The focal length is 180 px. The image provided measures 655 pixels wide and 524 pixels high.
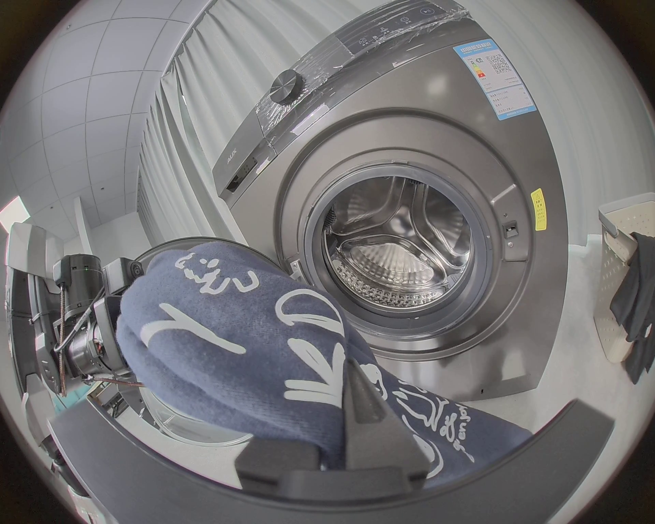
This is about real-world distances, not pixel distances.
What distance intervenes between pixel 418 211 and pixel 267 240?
413 mm

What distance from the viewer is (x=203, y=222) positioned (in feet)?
4.02

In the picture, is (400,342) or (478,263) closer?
(478,263)

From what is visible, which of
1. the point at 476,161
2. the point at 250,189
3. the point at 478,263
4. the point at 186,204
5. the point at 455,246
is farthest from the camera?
the point at 186,204

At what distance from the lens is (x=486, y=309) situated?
23.0 centimetres

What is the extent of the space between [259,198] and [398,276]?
0.49 metres

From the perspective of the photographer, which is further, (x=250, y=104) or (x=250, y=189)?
(x=250, y=104)

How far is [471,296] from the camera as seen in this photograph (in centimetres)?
23.0

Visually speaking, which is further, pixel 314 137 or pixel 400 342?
pixel 400 342

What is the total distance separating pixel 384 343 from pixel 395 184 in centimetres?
42.6

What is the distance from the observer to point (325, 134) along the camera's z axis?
22.7 centimetres

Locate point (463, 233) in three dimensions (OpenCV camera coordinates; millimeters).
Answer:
(404, -85, 449)

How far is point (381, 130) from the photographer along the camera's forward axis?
0.20 metres

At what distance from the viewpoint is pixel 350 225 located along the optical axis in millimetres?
602

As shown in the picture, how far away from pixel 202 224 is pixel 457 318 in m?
1.63

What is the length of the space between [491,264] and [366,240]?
1.366ft

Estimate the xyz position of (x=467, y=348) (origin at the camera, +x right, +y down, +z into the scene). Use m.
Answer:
(0.267, 0.168, 0.264)

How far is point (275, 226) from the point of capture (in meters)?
0.35

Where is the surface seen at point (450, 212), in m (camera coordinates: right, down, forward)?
(0.355, -0.142, 0.440)

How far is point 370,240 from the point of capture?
1.924 feet

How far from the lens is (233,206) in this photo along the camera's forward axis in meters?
0.38

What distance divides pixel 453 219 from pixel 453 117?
0.37m

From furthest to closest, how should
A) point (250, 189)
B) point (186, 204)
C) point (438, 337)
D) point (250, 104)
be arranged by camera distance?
point (186, 204)
point (250, 104)
point (250, 189)
point (438, 337)
